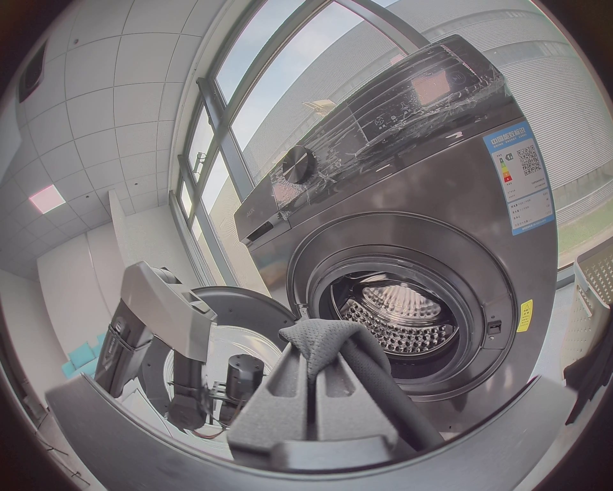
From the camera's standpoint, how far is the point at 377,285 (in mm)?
579

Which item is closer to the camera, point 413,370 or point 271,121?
point 413,370

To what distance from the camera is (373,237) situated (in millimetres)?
229

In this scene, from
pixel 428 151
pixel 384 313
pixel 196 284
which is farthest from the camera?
pixel 196 284

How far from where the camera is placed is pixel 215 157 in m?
1.743

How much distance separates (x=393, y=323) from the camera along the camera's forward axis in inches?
20.66

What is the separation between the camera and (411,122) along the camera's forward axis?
134 mm

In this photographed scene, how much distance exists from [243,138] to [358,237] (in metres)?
1.612

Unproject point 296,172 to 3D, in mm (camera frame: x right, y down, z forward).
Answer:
(-15, -112, 244)

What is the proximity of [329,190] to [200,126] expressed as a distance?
258.5cm

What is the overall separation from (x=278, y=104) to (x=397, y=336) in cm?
151.4

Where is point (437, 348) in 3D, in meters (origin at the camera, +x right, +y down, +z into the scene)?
(0.297, 0.233, 0.276)

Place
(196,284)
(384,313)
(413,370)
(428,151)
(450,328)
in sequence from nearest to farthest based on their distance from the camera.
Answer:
(428,151)
(413,370)
(450,328)
(384,313)
(196,284)

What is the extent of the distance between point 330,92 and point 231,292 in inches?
42.90

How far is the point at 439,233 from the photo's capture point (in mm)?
168

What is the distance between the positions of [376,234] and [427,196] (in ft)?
0.280

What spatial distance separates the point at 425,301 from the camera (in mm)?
474

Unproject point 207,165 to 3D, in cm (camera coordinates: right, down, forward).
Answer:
(-131.7, -106.1, 187.3)

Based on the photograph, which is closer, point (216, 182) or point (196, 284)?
point (216, 182)

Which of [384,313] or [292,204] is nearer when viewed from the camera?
[292,204]

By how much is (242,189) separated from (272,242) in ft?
3.879

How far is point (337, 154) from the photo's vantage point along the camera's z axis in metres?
0.204

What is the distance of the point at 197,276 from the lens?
3.174 metres
